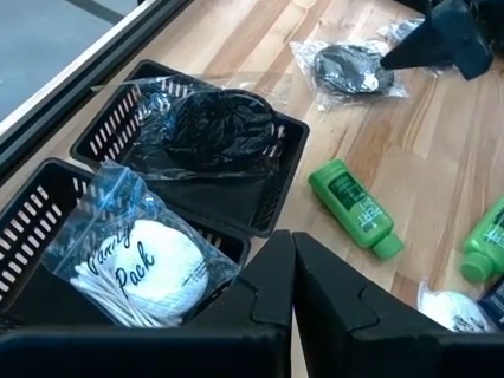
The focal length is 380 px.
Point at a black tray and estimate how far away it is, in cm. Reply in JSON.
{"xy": [240, 203], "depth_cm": 33.0}
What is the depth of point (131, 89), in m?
0.312
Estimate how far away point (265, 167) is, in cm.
33.9
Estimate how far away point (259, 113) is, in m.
0.311
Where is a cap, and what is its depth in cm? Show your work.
Position in the image: (477, 268)
Opposite edges: (471, 281), (482, 254)
Apparent span = √((482 - 471)² + (281 - 254)²) = 29 px
Real span ≈ 2.6 cm
Depth = focal length · real span / apparent span = 380 · 2.6 / 29 = 34.1 cm
